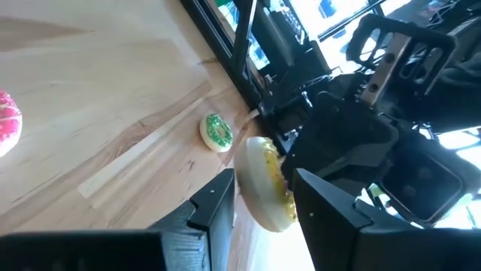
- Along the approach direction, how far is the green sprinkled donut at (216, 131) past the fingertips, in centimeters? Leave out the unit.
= 18.0
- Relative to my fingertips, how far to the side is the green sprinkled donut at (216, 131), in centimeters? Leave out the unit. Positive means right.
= -4.5
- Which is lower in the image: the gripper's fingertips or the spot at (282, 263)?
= the spot at (282, 263)
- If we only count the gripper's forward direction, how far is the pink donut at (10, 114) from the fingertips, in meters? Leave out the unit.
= 0.025
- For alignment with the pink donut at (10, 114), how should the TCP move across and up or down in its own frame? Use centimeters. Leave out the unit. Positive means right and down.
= -13.2, -2.3
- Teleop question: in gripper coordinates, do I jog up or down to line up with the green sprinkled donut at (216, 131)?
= down
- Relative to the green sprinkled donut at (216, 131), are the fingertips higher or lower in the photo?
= lower
